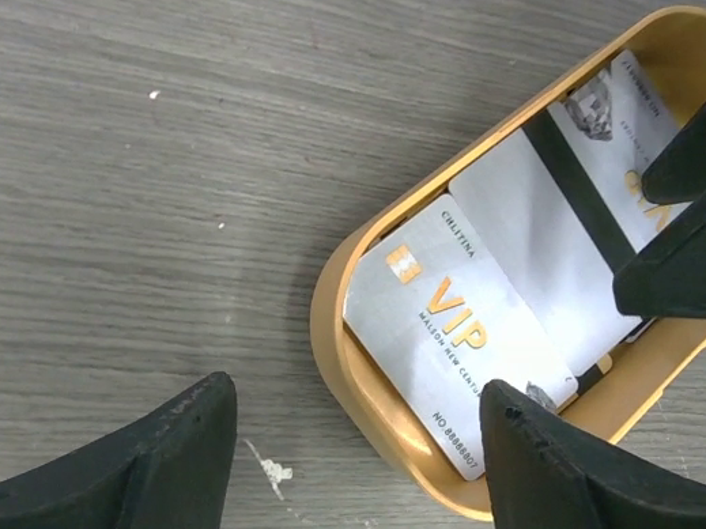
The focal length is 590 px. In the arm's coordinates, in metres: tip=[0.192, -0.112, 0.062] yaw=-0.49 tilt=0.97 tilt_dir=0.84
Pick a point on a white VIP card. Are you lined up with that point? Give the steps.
White VIP card: pixel (444, 325)
Going straight down, the gripper lands at: (337, 390)
Offset right in the picture ≈ 0.043 m
Offset up in the picture ≈ 0.019 m
Picture right, in the arm's axes = (cos(yaw), sin(yaw)) = (cos(-0.49), sin(-0.49)) = (0.882, -0.471)
Picture up, in the arm's axes = (-sin(yaw), cos(yaw)) = (0.471, 0.882)
Move = offset right × picture right + offset up × picture up = 0.043 × (0.882, -0.471) + 0.019 × (0.471, 0.882) = (0.047, -0.003) m
Goal = tip + move = (0.192, -0.112) + (0.047, -0.003) = (0.239, -0.115) m
Length of the move = √(0.047² + (-0.003)²) = 0.047 m
Lined up (within 0.02 m)? 0.047 ≥ 0.02, so no
